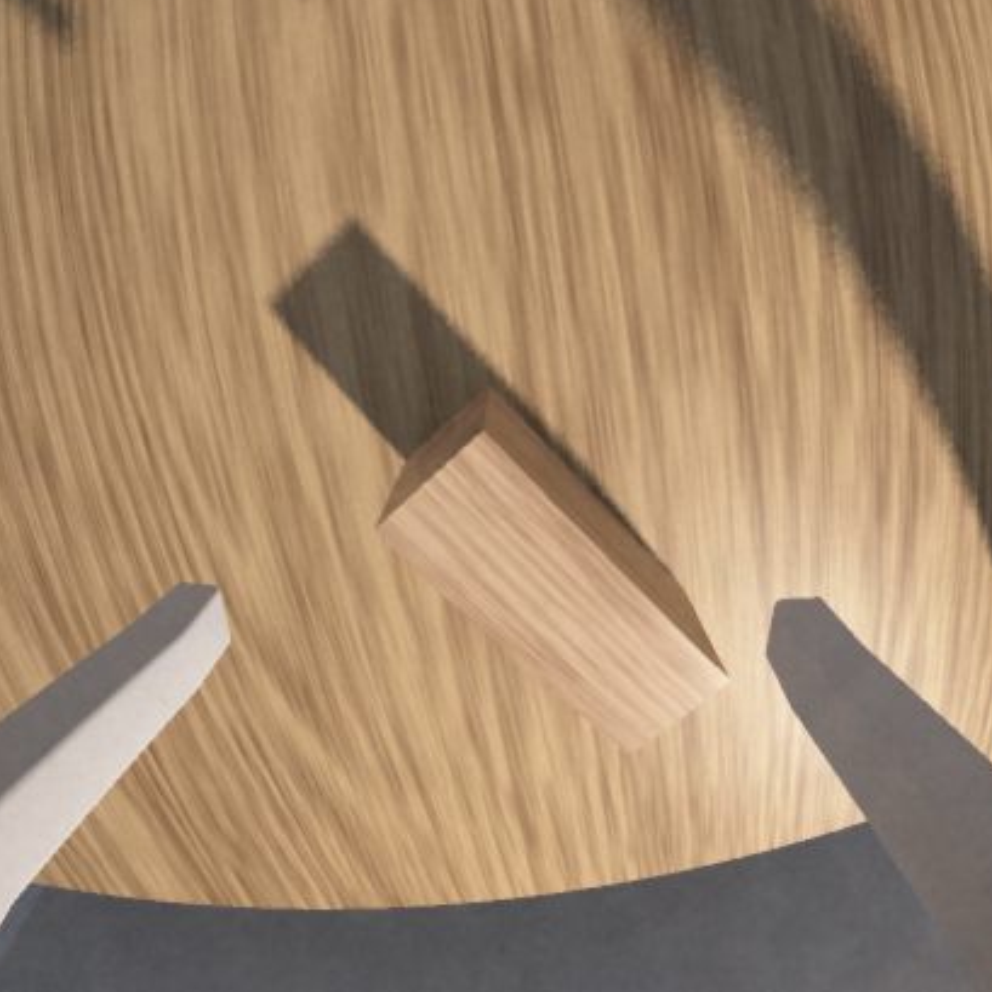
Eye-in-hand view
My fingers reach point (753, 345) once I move 4.0 in right, 0.7 in up and 7.9 in forward.
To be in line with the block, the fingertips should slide 0.4 in right.
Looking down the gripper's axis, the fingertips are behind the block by 4.4 in.
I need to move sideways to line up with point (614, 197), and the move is 1.5 in right.
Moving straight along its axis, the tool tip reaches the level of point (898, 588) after 7.9 in.
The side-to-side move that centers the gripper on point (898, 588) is 7.9 in right.
